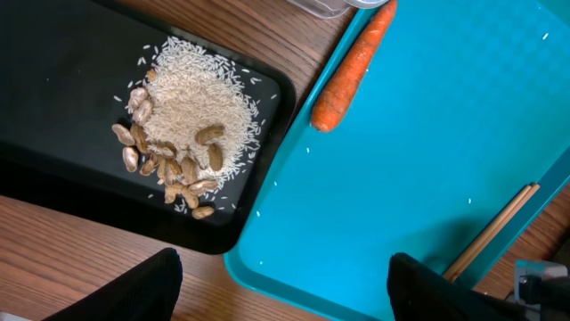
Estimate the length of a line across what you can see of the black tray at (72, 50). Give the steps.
Real size ≈ 18.6 cm
Opposite edges: (99, 221), (157, 21)
Apparent size = √((157 - 99)² + (221 - 21)²) = 208 px
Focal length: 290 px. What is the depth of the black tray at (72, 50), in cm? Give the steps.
Distance = focal length × real size / apparent size = 290 × 18.6 / 208 = 25.9 cm
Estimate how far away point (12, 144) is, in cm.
26.9
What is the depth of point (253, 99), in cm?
27.2
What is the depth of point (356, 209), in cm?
32.3
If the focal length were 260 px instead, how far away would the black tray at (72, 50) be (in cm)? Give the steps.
Distance = focal length × real size / apparent size = 260 × 18.6 / 208 = 23.2 cm
